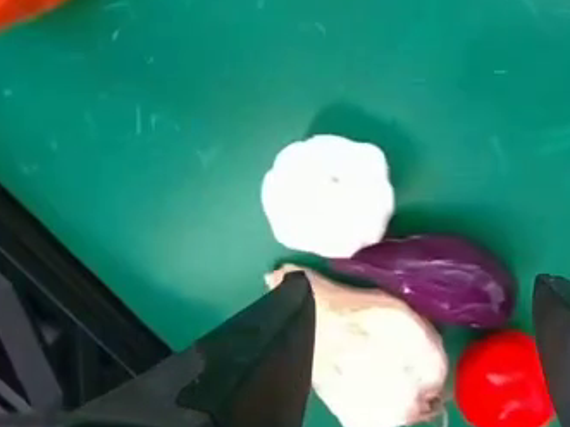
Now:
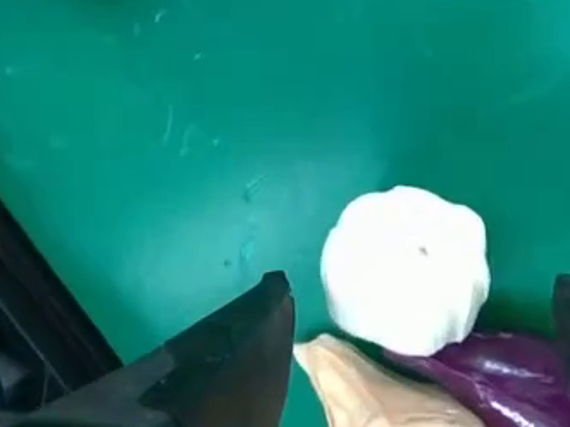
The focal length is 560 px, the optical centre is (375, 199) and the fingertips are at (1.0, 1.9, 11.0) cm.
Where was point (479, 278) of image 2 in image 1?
[386, 196]
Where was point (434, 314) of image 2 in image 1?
[352, 225]
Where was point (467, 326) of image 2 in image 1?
[380, 231]
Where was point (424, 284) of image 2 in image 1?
[342, 204]
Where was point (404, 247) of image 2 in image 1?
[324, 180]
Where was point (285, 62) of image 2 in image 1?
[215, 53]
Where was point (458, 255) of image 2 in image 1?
[367, 180]
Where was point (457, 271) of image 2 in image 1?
[367, 192]
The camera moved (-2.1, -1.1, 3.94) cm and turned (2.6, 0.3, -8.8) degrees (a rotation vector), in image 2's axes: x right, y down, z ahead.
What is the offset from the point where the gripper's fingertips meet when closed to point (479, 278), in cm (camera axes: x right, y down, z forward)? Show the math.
In image 1: (386, 196)
Lens distortion: small
Corrected for the turn = (386, 196) rotated by (-2.6, -0.3, 8.8) degrees = (381, 223)
Disparity in x = 381 - 479 = -98 px
Pixels from centre = 381 - 375 = 6 px
Depth = (focal length · move right - pixels from centre · move ahead) / disparity = (560 · (-2.1) - 6 · 3.94) / (-98) = (-1176 - 23.64) / (-98) = -1199.64 / (-98) = 12.2 cm
Right of the camera = (x - centre x) · depth / focal length = (479 - 375) · 12.2 / 560 = 2.3 cm
Down from the camera = (y - centre y) · depth / focal length = (278 - 199) · 12.2 / 560 = 1.7 cm
From the fingertips = (right, down, depth) - fingertips = (2.3, 1.7, 12.2) - (1.0, 1.9, 11.0) = (1.3, -0.2, 1.2) cm
Would the fingertips close on that exact spot? maybe
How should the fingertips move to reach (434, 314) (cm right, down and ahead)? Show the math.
In image 1: (352, 225)
Lens distortion: small
Corrected for the turn = (352, 225) rotated by (-2.6, -0.3, 8.8) degrees = (343, 246)
Disparity in x = 343 - 434 = -91 px
Pixels from centre = 343 - 375 = -32 px
Depth = (focal length · move right - pixels from centre · move ahead) / disparity = (560 · (-2.1) - (-32) · 3.94) / (-91) = (-1176 - (-126.08)) / (-91) = -1049.92 / (-91) = 11.5 cm
Right of the camera = (x - centre x) · depth / focal length = (434 - 375) · 11.5 / 560 = 1.2 cm
Down from the camera = (y - centre y) · depth / focal length = (314 - 199) · 11.5 / 560 = 2.4 cm
From the fingertips = (right, down, depth) - fingertips = (1.2, 2.4, 11.5) - (1.0, 1.9, 11.0) = (0.2, 0.5, 0.5) cm
Would the fingertips close on that exact spot? yes
